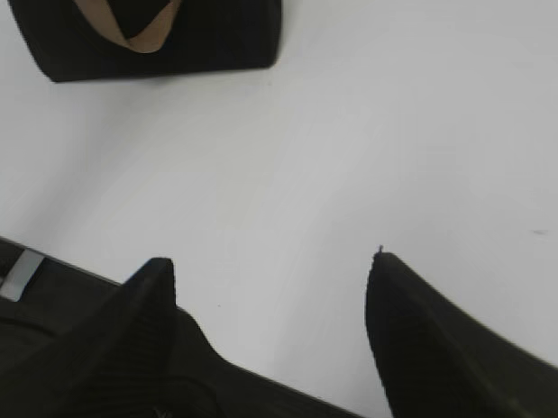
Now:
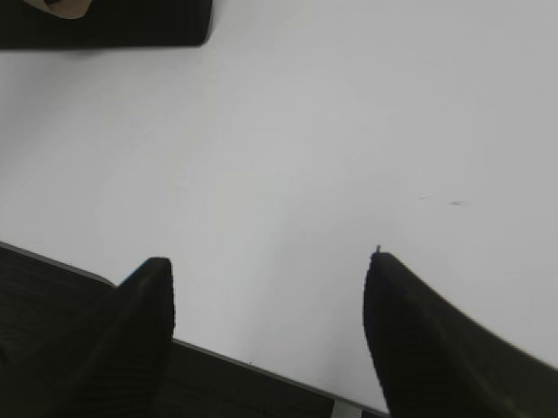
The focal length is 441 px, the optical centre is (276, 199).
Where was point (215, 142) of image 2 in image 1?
[284, 169]
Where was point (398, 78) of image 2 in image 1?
[474, 93]
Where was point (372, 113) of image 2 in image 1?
[446, 133]
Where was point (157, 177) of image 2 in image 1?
[230, 206]
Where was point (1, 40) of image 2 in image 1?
[85, 72]
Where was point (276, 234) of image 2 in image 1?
[346, 265]
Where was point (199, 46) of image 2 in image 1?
[269, 67]
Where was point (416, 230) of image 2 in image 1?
[493, 262]
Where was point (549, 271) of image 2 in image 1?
out of view
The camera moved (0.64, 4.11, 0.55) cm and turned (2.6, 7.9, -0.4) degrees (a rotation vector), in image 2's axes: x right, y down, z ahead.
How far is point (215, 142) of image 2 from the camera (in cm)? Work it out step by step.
Match in image 1: (284, 169)
Lens distortion: small
Without the rotation = (284, 169) rotated by (-2.6, -7.9, 0.4) degrees = (223, 189)
Disparity in y = 189 - 142 = 47 px
Pixels from centre = 189 - 199 = -10 px
Depth = (focal length * move down - pixels from centre * move ahead) / disparity = (441 * 4.11 - (-10) * 0.55) / 47 = (1812.51 - (-5.5)) / 47 = 1818.01 / 47 = 38.7 cm
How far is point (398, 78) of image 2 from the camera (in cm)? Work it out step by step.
Match in image 1: (474, 93)
Lens distortion: small
Without the rotation = (474, 93) rotated by (-2.6, -7.9, 0.4) degrees = (404, 120)
Disparity in y = 120 - 78 = 42 px
Pixels from centre = 120 - 199 = -79 px
Depth = (focal length * move down - pixels from centre * move ahead) / disparity = (441 * 4.11 - (-79) * 0.55) / 42 = (1812.51 - (-43.45)) / 42 = 1855.96 / 42 = 44.2 cm
